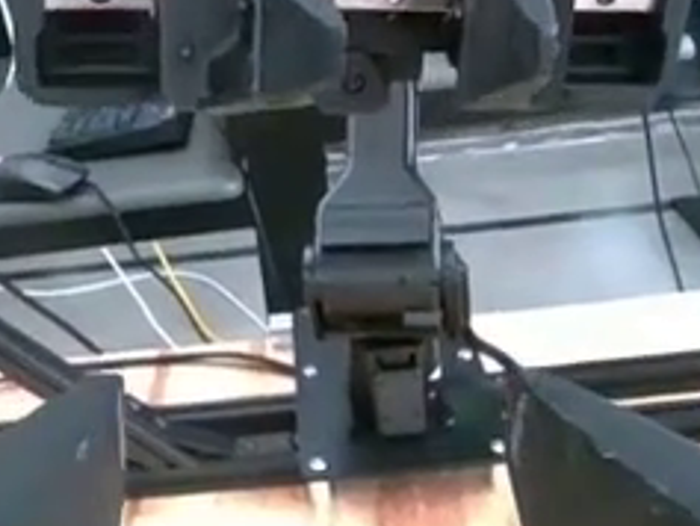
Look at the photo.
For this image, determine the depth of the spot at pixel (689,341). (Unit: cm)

69.8 cm

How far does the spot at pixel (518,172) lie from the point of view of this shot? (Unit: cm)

338.7 cm

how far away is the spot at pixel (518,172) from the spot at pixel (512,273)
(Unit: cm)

80.3 cm

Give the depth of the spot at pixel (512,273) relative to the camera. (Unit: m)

2.672 m

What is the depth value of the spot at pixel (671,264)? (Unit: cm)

266.2 cm

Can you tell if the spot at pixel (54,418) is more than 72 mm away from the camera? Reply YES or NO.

YES

